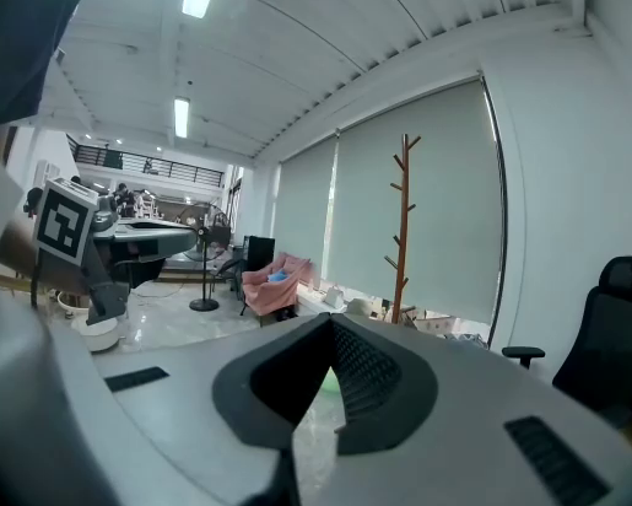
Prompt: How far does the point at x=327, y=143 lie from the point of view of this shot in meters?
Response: Around 2.52 m

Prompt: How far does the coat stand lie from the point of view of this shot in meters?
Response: Around 0.86 m

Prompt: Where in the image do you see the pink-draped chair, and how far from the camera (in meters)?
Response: x=276, y=285, 2.23 m

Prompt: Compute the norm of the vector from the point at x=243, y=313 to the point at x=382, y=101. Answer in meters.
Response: Around 3.37 m

